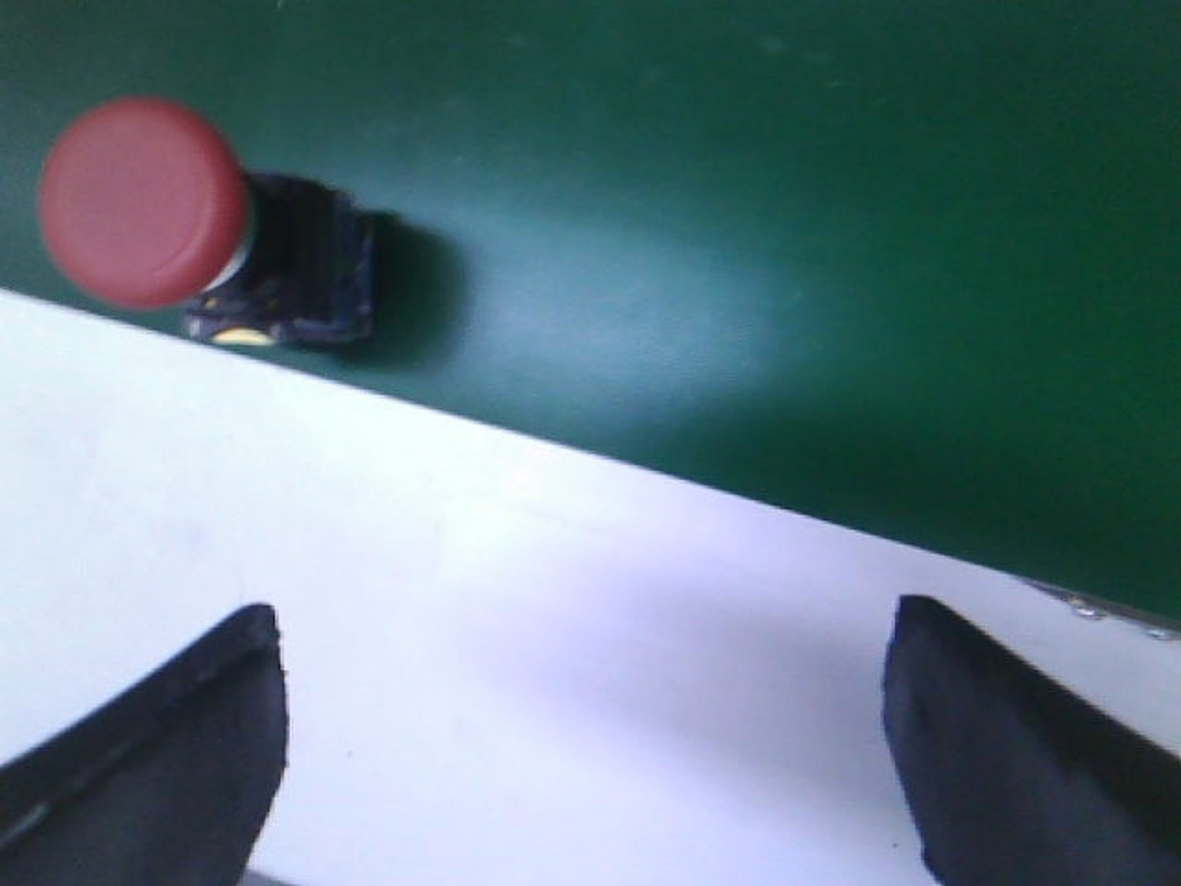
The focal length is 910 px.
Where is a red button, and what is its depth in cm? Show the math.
Pixel: (144, 203)
Endpoints: (67, 129), (215, 277)
Apparent size = √((215 − 67)² + (277 − 129)²) = 209 px
Actual size ≈ 4.0 cm
Distance = focal length × actual size / apparent size = 910 × 4.0 / 209 = 17.4 cm
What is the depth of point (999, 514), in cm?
21.5
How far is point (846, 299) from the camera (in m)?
0.221
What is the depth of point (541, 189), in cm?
23.2
